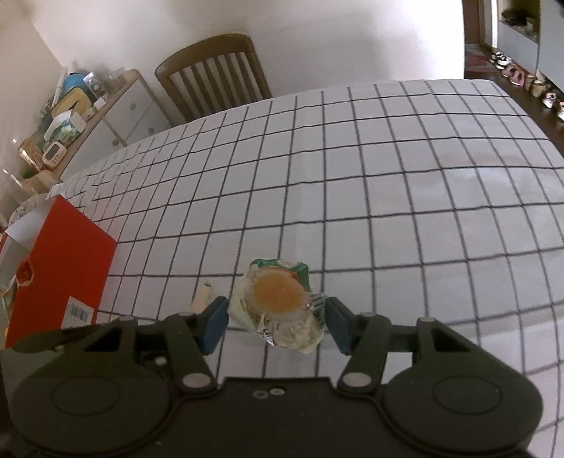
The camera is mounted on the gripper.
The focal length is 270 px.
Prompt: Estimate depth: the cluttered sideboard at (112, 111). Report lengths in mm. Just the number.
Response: 731

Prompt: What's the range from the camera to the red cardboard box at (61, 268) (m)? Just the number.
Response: 0.211

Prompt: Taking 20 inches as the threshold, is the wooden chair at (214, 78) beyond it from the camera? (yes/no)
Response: Yes

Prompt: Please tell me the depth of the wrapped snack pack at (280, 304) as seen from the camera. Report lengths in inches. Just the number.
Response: 5.0

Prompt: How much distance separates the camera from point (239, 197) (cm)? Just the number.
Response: 26.8

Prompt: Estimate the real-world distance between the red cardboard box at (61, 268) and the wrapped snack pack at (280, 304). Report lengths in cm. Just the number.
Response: 24.3

